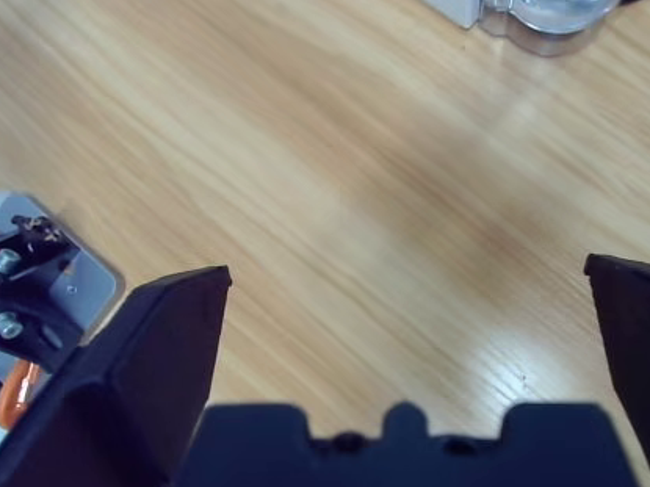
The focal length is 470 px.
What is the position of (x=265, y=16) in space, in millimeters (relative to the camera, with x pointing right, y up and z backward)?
(-38, 153, -345)

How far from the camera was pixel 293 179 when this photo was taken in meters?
0.321

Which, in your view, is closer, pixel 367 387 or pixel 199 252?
pixel 367 387

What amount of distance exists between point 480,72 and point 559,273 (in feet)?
0.449

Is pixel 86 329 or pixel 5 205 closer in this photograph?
pixel 86 329

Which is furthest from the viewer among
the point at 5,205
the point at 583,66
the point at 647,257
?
the point at 5,205

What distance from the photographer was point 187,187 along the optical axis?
34.2 cm

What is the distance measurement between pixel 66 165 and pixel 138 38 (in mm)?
103

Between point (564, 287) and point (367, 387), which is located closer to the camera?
point (564, 287)

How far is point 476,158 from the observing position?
0.289 meters

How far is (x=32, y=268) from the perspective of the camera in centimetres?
33.2

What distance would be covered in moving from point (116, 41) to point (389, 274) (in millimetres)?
258

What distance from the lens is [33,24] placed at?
397 millimetres

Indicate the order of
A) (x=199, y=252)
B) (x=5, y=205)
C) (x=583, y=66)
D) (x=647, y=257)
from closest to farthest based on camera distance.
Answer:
(x=647, y=257)
(x=583, y=66)
(x=199, y=252)
(x=5, y=205)

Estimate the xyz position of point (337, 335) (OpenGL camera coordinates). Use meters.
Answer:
(0.008, -0.059, -0.297)

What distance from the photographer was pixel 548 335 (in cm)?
26.0

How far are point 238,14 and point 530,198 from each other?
0.234 meters

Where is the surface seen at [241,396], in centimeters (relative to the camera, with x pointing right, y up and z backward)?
(-5.4, -10.1, -30.8)

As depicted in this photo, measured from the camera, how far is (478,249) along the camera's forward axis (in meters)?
0.280

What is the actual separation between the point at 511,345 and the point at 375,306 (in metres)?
0.088

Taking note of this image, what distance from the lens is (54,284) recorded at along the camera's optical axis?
0.350 metres

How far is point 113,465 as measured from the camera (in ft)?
0.265

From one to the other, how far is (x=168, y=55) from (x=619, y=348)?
35.2 centimetres
